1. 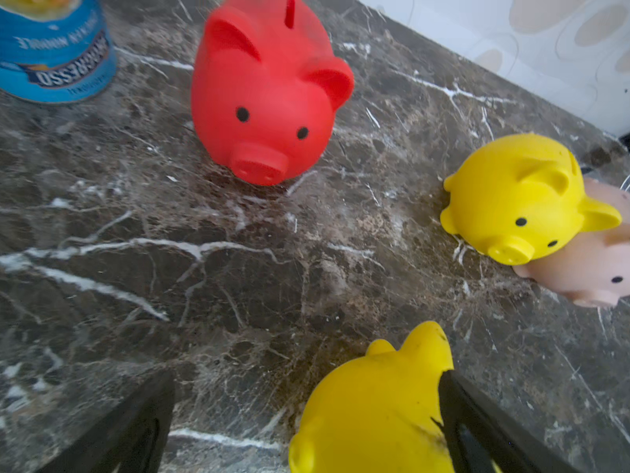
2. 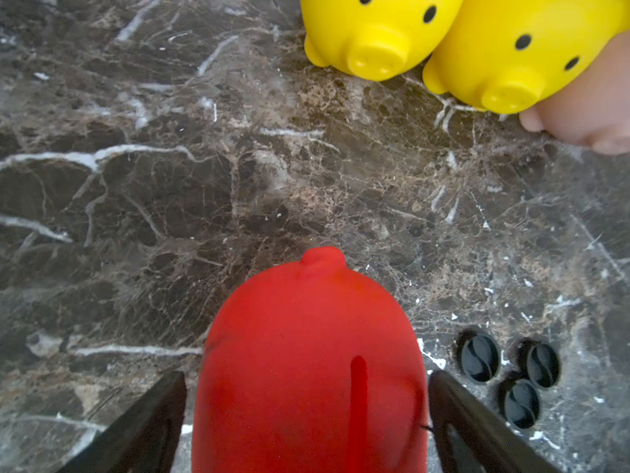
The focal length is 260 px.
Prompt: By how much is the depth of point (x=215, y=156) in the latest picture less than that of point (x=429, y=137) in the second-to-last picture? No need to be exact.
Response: 161mm

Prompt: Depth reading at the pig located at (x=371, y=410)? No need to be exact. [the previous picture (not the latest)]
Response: 124mm

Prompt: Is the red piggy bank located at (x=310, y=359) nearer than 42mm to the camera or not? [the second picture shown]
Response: no

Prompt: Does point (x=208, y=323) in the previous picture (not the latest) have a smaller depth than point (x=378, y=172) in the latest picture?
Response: yes

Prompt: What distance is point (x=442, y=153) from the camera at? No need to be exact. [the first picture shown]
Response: 341mm

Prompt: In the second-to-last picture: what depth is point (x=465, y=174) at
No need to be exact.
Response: 271mm

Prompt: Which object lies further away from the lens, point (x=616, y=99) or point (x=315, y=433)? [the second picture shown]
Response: point (x=616, y=99)

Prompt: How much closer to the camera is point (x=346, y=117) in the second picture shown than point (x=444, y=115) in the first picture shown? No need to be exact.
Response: 159mm

